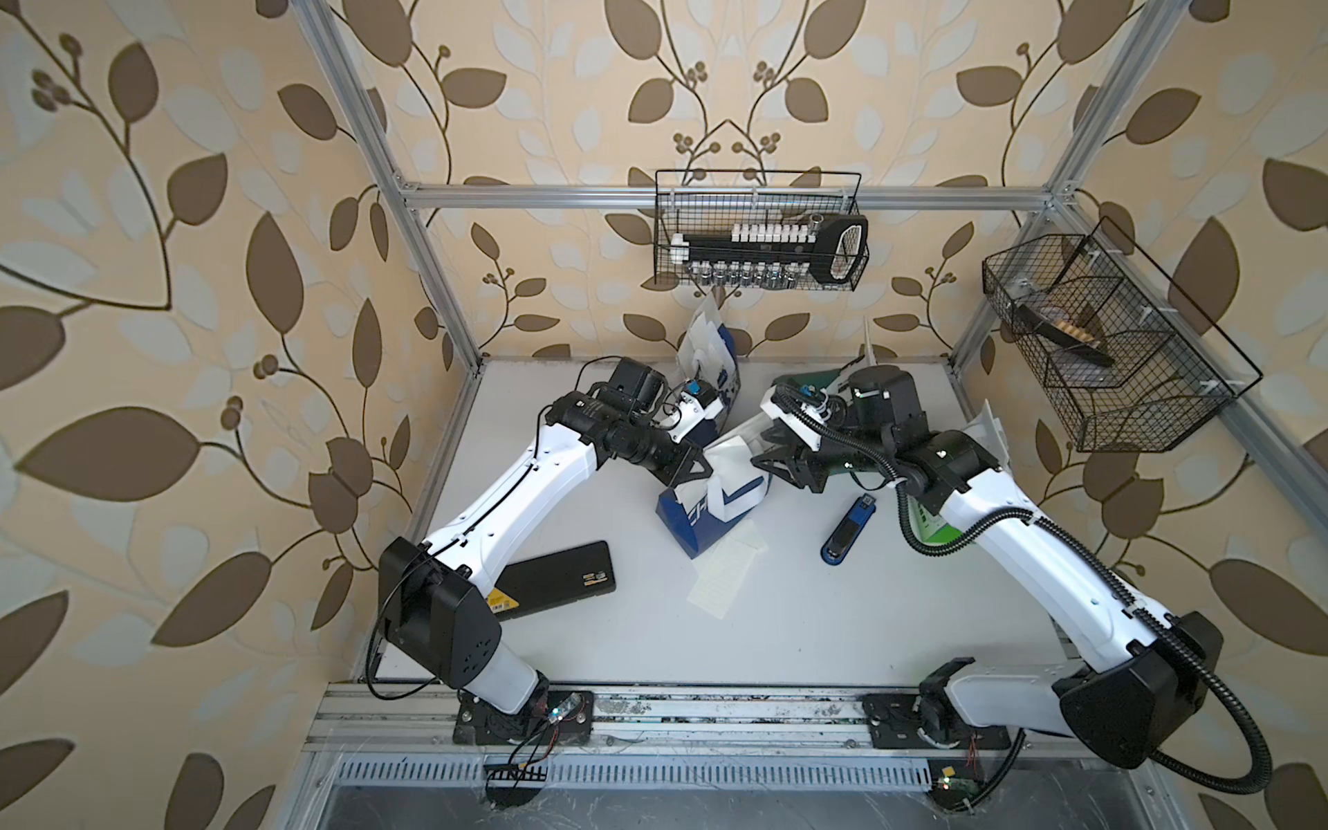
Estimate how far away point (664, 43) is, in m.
0.767
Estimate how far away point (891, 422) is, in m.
0.561
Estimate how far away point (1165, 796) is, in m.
0.703
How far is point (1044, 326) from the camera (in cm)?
74.5
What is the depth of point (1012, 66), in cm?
79.0
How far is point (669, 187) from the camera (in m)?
0.936
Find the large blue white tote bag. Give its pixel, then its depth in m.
(707, 342), 1.008 m
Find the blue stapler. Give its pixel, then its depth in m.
(842, 539), 0.939 m
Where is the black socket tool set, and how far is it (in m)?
(826, 247), 0.853 m
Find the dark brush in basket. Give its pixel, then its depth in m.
(1066, 335), 0.757 m
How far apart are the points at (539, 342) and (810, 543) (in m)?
0.772
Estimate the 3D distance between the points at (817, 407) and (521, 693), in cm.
50.6
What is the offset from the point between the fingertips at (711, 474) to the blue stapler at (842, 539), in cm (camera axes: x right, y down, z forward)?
25.2, 14.2, 17.5
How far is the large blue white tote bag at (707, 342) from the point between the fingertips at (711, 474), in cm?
33.6
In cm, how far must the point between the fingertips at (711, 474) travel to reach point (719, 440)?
5.5
